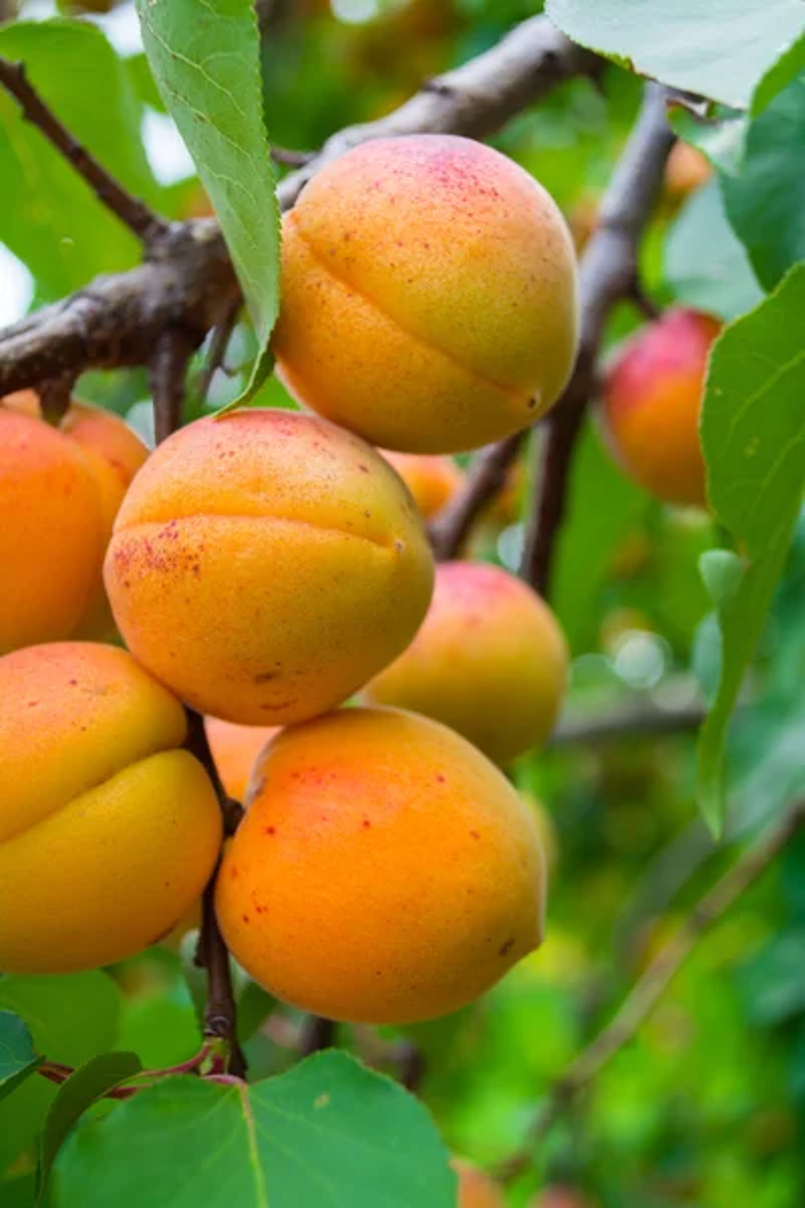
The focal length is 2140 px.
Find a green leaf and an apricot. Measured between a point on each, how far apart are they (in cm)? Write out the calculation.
Green leaf: pixel (260, 1144), depth ≈ 29.6 cm
Apricot: pixel (381, 870), depth ≈ 31.9 cm
Offset across the image ≈ 3.9 cm
Depth offset = 31.9 − 29.6 = 2.3 cm
Total distance = √(offset across the image² + depth offset²) = √(3.9² + 2.3²) = 4.5 cm
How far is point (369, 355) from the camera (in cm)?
33.3
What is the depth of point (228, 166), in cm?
31.5
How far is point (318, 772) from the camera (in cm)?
32.8
